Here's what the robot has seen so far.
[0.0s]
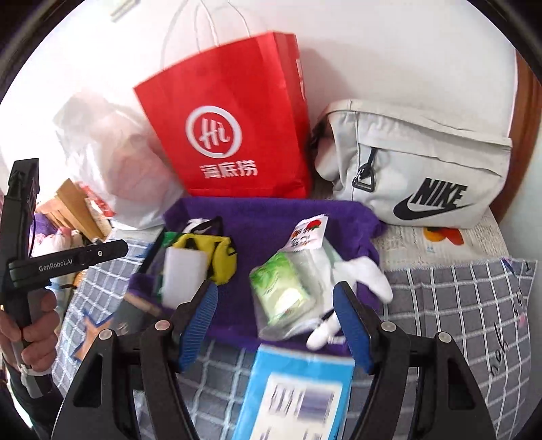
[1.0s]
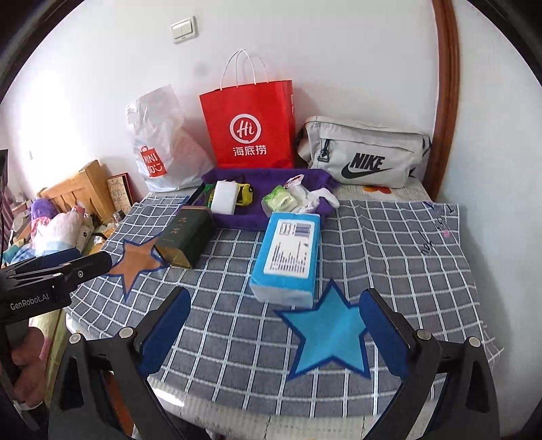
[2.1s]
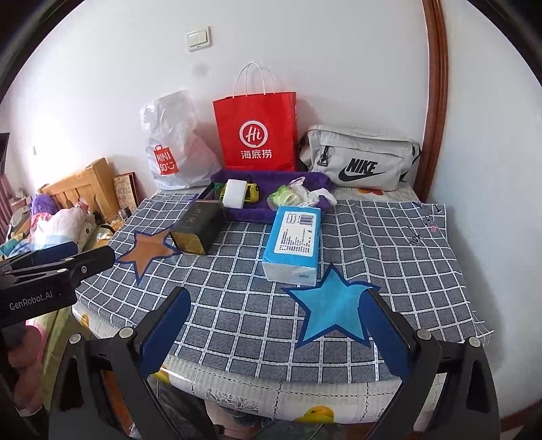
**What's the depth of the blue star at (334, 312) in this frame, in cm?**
Estimated at 30.6 centimetres.

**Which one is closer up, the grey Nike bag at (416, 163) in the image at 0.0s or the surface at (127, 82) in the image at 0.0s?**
That's the grey Nike bag at (416, 163) in the image at 0.0s.

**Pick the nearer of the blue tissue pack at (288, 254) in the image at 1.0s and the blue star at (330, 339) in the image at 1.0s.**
The blue star.

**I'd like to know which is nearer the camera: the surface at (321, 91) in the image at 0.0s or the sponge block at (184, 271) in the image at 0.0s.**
It looks like the sponge block at (184, 271) in the image at 0.0s is nearer.

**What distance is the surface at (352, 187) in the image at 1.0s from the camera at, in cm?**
53.3 centimetres.

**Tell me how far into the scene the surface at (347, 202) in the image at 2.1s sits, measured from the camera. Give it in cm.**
Roughly 53.8 centimetres from the viewpoint.

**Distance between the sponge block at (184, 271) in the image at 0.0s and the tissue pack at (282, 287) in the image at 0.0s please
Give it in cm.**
That's roughly 12.3 centimetres.

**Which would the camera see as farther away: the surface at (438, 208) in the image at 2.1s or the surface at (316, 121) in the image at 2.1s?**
The surface at (316, 121) in the image at 2.1s, by depth.

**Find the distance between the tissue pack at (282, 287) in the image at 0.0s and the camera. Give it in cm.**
I'd estimate 21.8 centimetres.

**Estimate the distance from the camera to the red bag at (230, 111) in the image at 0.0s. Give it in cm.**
Approximately 23.1 centimetres.

